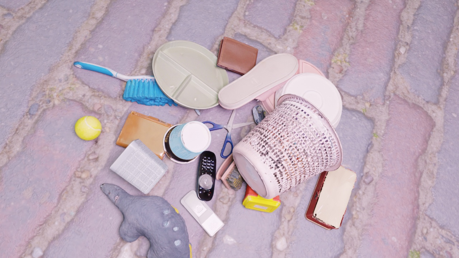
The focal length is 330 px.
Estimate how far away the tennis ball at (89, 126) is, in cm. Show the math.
Edges: (74, 128), (101, 128)
True size parallel to the image plane ≈ 7.2 cm
Size in the image = 101 - 74 = 27 px
Depth = focal length × true size / size in the image = 330 × 7.2 / 27 = 88.0 cm
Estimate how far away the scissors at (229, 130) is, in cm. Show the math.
Edges: (202, 122), (253, 123)
True size parallel to the image plane ≈ 14.7 cm
Size in the image = √((253 - 202)² + (123 - 122)²) = 51 px
Depth = focal length × true size / size in the image = 330 × 14.7 / 51 = 95.1 cm
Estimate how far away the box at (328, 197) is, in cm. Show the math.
Edges: (341, 165), (320, 226)
True size parallel to the image plane ≈ 17.4 cm
Size in the image = √((341 - 320)² + (226 - 165)²) = 65 px
Depth = focal length × true size / size in the image = 330 × 17.4 / 65 = 88.3 cm
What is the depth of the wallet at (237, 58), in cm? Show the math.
Edges: (218, 51), (256, 63)
True size parallel to the image plane ≈ 11.9 cm
Size in the image = √((256 - 218)² + (63 - 51)²) = 40 px
Depth = focal length × true size / size in the image = 330 × 11.9 / 40 = 98.2 cm
